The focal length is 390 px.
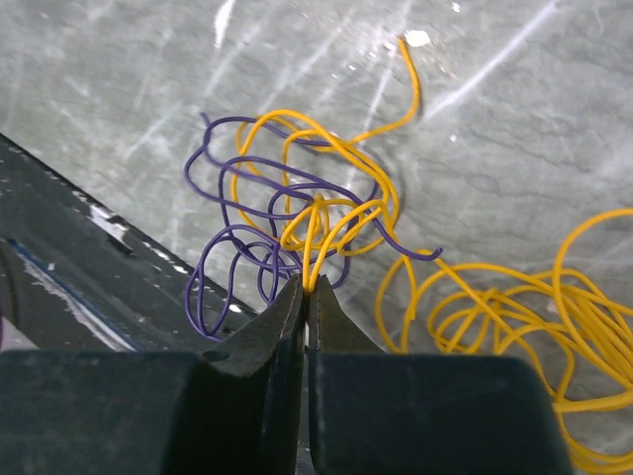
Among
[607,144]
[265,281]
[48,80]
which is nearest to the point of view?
[607,144]

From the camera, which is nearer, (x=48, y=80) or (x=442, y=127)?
(x=442, y=127)

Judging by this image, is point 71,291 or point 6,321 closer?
point 71,291

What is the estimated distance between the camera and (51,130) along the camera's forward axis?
0.229 m

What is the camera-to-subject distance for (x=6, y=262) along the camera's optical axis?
0.259m

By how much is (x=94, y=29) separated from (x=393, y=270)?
19.9 centimetres

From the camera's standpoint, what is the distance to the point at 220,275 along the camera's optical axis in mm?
192

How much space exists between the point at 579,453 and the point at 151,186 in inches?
8.50

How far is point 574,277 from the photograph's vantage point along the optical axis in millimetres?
129

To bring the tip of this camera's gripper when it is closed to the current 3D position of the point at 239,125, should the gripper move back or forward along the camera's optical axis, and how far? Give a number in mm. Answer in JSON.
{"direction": "forward", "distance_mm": 25}

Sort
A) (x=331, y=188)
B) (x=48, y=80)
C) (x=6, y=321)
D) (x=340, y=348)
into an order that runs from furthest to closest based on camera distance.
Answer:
1. (x=6, y=321)
2. (x=48, y=80)
3. (x=331, y=188)
4. (x=340, y=348)

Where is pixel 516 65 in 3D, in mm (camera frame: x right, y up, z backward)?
(64, 56, -127)

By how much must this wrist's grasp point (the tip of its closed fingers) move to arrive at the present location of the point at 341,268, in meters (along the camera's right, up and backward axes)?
(0.013, 0.005, -0.015)

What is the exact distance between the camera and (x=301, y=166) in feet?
0.542

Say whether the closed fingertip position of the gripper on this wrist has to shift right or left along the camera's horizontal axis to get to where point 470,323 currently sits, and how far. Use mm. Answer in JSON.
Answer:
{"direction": "right", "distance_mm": 59}

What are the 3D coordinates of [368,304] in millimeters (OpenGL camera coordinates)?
(18, -28, -162)

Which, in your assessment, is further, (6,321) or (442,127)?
(6,321)

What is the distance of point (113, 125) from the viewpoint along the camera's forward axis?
0.208 m

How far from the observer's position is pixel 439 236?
0.146 metres

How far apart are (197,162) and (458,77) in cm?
12.2

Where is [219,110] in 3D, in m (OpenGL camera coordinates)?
(-0.049, 0.058, -0.178)

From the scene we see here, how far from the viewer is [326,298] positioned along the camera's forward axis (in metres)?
0.116

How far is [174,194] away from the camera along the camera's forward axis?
197 millimetres

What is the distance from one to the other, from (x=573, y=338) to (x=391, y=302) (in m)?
0.064

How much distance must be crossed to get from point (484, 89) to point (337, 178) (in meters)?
0.062

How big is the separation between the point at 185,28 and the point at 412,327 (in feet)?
0.552

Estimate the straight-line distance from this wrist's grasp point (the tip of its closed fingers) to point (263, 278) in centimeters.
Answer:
4.0
